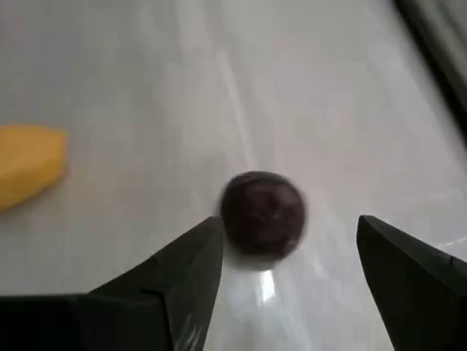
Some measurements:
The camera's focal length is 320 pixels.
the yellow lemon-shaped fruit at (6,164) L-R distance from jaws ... 16.9 cm to the left
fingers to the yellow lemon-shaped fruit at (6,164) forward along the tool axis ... 8.9 cm
